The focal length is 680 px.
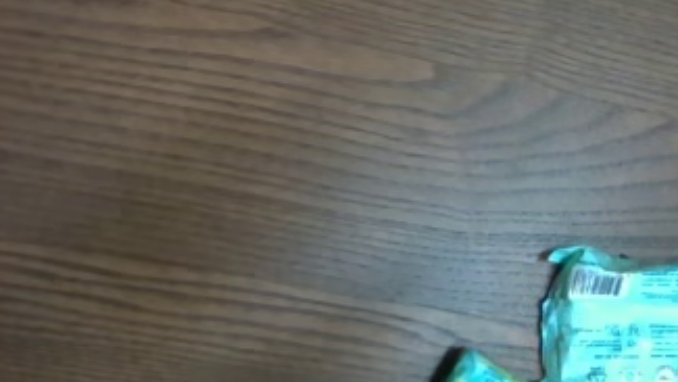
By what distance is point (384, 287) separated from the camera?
33.3 centimetres

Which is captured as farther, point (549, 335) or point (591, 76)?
point (591, 76)

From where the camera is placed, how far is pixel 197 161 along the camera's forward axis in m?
0.340

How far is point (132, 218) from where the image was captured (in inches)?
13.28

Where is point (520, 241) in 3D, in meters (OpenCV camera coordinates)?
(0.092, 0.025, 0.335)

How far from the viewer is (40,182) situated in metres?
0.339

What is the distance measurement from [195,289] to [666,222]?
0.792ft

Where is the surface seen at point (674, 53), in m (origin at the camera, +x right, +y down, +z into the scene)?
(0.181, -0.075, 0.348)

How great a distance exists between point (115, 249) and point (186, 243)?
0.032 meters

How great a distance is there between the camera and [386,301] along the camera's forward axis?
332 mm

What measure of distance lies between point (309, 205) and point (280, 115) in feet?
0.150

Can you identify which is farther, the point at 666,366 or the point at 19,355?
the point at 19,355

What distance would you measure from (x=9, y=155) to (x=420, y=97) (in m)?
0.192

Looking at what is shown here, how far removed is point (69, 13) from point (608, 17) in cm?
26.5

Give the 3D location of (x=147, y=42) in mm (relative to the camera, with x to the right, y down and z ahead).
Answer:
(-88, -69, 347)

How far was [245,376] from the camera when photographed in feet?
1.075

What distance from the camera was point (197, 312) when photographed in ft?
1.088

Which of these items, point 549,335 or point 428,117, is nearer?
point 549,335

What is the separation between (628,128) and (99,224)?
0.874 ft

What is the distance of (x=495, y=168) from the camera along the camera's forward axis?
340 millimetres

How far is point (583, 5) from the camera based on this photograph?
0.351 metres
